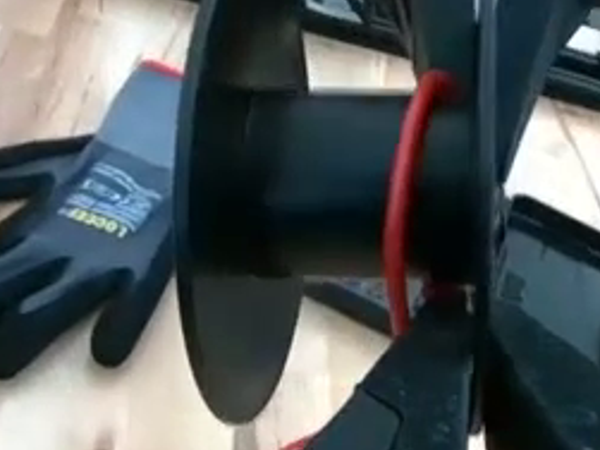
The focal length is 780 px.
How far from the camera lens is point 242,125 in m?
0.129

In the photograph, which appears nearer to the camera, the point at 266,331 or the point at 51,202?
the point at 266,331

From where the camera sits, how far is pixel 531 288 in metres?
0.450

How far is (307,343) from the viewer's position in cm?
38.0

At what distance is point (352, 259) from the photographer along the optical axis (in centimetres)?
12.6

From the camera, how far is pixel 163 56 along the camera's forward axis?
0.528 m

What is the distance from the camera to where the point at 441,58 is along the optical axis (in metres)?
0.126

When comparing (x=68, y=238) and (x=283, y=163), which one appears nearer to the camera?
(x=283, y=163)

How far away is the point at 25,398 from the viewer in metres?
0.324

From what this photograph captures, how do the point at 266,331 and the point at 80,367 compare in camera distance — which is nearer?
the point at 266,331

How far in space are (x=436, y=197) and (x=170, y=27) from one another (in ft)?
1.558

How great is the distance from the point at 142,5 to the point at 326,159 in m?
0.481

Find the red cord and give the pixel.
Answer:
[402, 197]

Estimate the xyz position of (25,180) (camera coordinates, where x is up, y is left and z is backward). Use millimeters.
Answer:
(22, 131, -396)

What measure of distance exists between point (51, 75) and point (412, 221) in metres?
0.407

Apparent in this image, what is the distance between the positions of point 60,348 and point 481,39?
0.269 metres

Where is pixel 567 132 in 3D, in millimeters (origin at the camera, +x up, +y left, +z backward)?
(76, -221, -613)

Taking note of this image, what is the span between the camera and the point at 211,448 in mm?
327
